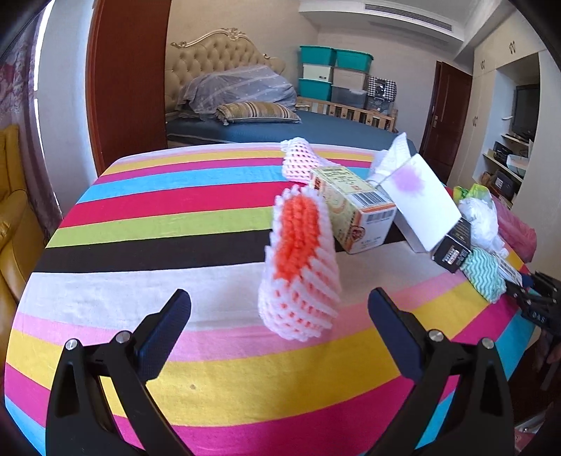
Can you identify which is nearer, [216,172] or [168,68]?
[216,172]

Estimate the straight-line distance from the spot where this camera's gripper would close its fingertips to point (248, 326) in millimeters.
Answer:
41

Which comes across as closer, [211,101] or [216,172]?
[216,172]

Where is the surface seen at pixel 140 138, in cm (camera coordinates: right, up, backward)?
(-45.3, 30.2, -54.6)

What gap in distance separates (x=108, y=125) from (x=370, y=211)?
705 millimetres

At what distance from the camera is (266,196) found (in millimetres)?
284

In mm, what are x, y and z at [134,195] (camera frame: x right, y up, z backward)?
(-218, 53, -267)

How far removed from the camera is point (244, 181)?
0.312m

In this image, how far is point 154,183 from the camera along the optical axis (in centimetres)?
29.6

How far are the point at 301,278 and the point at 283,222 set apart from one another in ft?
0.123

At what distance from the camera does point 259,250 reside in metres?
0.204

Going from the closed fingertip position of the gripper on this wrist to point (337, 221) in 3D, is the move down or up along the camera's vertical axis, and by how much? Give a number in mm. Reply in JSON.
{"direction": "up", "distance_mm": 45}

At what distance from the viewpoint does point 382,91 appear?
2.471 m

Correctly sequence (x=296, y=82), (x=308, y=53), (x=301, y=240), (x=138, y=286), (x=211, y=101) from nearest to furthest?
(x=301, y=240) < (x=138, y=286) < (x=211, y=101) < (x=308, y=53) < (x=296, y=82)

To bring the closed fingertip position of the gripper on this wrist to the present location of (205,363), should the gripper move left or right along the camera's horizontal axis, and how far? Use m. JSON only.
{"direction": "left", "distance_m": 0.048}

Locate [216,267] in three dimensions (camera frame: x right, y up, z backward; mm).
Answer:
(-56, -32, -181)

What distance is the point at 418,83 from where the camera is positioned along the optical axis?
2600 millimetres

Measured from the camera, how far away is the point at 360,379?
0.113 meters

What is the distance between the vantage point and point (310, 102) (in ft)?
10.307

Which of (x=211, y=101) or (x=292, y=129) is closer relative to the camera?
(x=292, y=129)

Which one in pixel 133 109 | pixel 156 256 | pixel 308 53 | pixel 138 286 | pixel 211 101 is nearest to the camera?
pixel 138 286

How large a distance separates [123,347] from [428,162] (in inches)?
166.69

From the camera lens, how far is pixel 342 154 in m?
0.470

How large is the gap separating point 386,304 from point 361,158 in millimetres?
456

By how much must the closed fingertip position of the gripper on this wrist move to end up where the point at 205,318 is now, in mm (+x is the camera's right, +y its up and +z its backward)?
(-54, -29, -12)

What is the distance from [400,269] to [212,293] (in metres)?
0.182

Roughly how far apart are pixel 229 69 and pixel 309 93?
1.742 m
